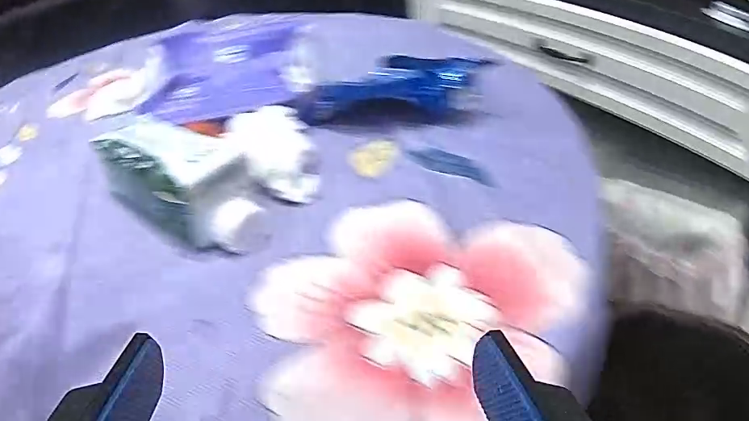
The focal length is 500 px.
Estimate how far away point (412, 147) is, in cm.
33.2
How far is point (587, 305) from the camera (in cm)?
20.3
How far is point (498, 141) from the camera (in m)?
0.327
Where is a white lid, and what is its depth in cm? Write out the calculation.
Position in the image: (237, 223)
Edges: (210, 231), (266, 220)
Span in the image = sqrt((266 - 210)^2 + (231 - 220)^2) = 57 px
True span: about 3.0 cm
Depth = focal length * true span / span in the image = 500 * 3.0 / 57 = 26.3 cm
